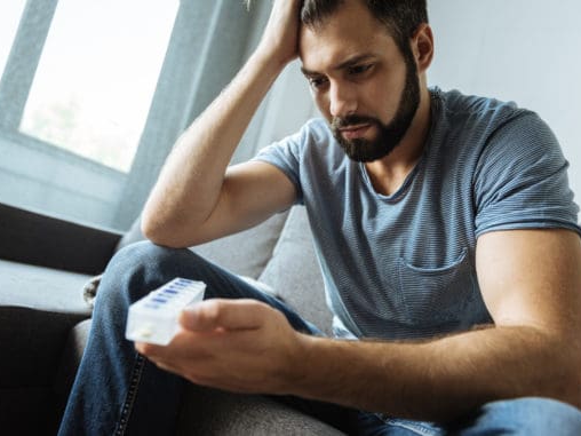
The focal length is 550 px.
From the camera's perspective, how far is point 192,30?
2.38 meters

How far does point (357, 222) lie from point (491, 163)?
0.25 meters

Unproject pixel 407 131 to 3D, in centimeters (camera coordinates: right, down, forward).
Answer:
(22, -16, 102)

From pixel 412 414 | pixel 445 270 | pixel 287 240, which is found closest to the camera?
pixel 412 414

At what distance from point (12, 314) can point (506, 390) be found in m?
0.84

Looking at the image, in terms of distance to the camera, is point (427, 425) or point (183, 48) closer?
point (427, 425)

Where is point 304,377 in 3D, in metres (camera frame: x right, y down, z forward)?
(0.01, 0.16, 0.55)

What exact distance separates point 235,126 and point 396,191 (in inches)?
12.4

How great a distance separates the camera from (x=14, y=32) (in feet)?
5.91

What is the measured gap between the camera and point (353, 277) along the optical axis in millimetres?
991

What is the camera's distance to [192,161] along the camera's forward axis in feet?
3.18

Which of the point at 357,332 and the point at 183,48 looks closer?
the point at 357,332

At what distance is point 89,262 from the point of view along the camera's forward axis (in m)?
1.76

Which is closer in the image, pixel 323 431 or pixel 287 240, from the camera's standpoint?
pixel 323 431

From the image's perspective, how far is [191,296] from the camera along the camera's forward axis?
1.95 feet

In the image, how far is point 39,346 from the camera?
1.04 m

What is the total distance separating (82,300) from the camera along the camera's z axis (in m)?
1.21

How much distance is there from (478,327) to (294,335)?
0.82ft

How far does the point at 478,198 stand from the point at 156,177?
1695mm

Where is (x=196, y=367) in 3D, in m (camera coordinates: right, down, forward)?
(-0.09, 0.14, 0.52)

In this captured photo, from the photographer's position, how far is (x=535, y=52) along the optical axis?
1787 mm

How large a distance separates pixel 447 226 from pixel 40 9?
5.38 feet

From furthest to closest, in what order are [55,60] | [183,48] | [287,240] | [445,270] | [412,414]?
[183,48]
[55,60]
[287,240]
[445,270]
[412,414]
